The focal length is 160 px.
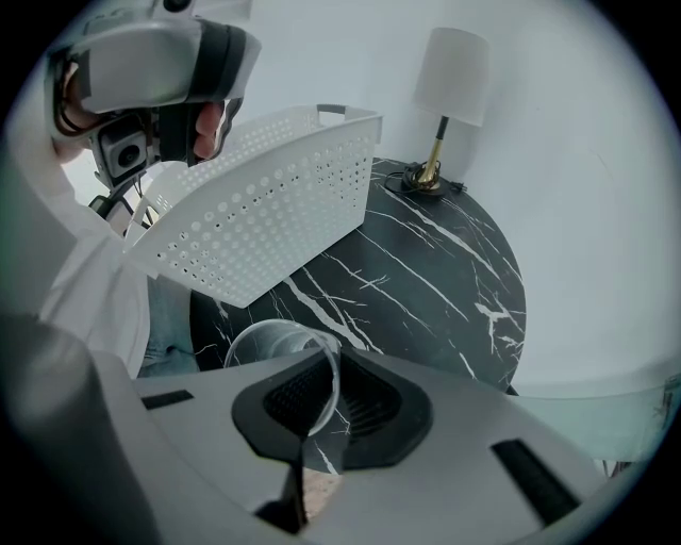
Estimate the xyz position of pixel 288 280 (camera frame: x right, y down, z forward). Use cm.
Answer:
(-9.9, 2.0, 29.3)

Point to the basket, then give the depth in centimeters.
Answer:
(266, 202), 15.6 centimeters

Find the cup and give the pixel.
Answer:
(270,342)

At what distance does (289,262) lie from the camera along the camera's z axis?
26.3 centimetres

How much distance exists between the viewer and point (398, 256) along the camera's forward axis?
305 mm

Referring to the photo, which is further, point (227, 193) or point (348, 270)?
point (348, 270)

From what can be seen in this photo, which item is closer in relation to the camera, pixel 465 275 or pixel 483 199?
pixel 465 275

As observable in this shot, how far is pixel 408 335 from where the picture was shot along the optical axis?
0.236 meters

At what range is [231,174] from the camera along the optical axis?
0.355 feet

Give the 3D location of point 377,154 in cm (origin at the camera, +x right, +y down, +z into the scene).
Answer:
(13.1, -42.8, 52.0)

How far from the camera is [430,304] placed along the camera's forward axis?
0.840 ft

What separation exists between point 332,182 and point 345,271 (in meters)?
0.155

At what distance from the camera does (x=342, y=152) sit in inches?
6.58

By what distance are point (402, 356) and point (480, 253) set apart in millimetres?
284

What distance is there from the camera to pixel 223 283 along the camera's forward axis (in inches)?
7.53

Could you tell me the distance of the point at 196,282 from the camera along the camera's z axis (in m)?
0.156

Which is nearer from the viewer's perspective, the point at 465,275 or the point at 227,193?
the point at 227,193

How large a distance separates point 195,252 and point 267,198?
95 millimetres

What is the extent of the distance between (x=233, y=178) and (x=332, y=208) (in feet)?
0.482
